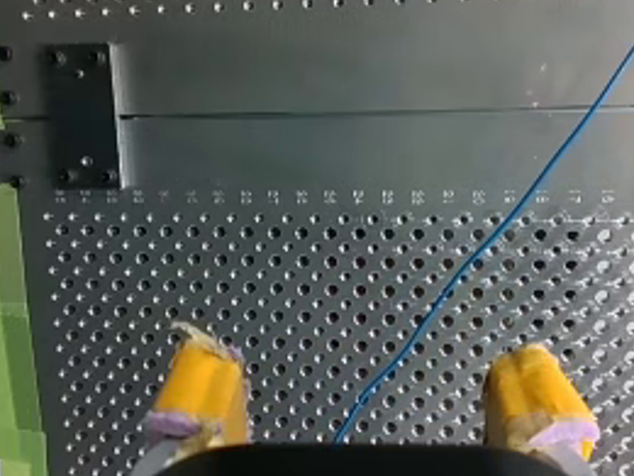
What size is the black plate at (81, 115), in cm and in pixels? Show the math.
Physical span ≈ 9.6 cm
Edge pixels: (73, 45), (86, 186)
Span in pixels = √((86 - 73)² + (186 - 45)²) = 142 px
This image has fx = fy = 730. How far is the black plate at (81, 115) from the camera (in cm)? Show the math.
Depth = focal length × physical span / span in pixels = 730 × 9.6 / 142 = 49.4 cm
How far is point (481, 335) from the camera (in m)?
0.50
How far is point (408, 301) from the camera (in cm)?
50.1
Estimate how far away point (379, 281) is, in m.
0.50
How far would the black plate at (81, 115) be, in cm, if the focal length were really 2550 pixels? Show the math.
Depth = focal length × physical span / span in pixels = 2550 × 9.6 / 142 = 172.4 cm
